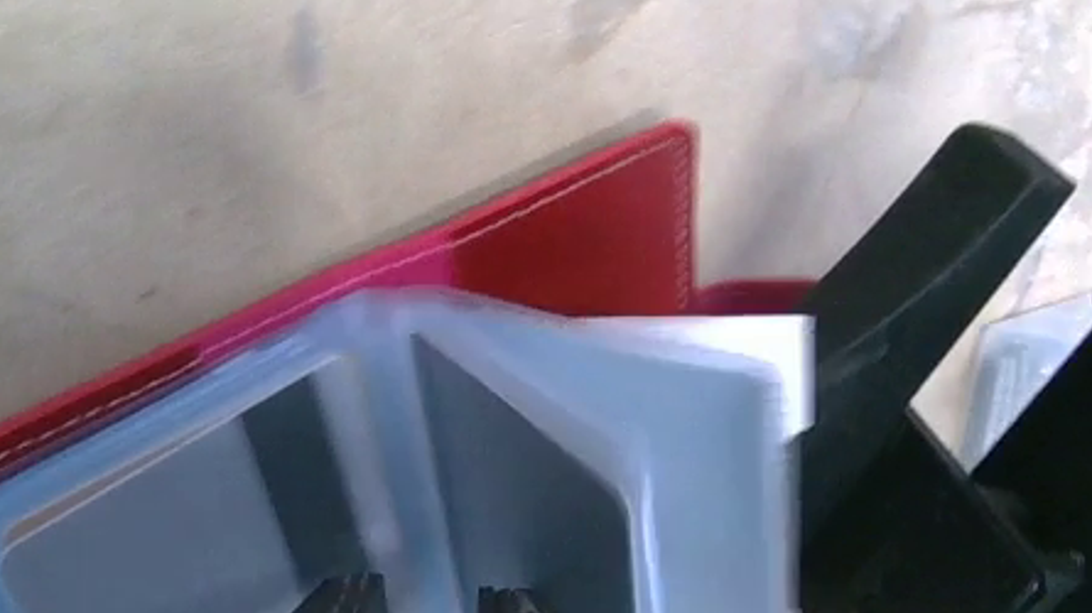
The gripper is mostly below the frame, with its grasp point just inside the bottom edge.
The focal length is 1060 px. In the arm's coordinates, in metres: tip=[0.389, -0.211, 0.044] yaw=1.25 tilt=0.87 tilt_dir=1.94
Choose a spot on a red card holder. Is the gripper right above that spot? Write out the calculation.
Red card holder: at (572, 248)
Where the gripper would land: (338, 553)
Offset right in the image ≈ 0.056 m
Offset up in the image ≈ 0.041 m
Image right, in the arm's axes = (cos(yaw), sin(yaw)) = (cos(1.25), sin(1.25)) = (0.315, 0.949)
Image up, in the arm's axes = (-sin(yaw), cos(yaw)) = (-0.949, 0.315)
Move = offset right × image right + offset up × image up = 0.056 × (0.315, 0.949) + 0.041 × (-0.949, 0.315) = (-0.021, 0.066) m
New position = tip + move = (0.389, -0.211) + (-0.021, 0.066) = (0.368, -0.145) m
Distance to move = √((-0.021)² + 0.066²) = 0.069 m
Lined up (within 0.02 m)? 0.069 ≥ 0.02, so no
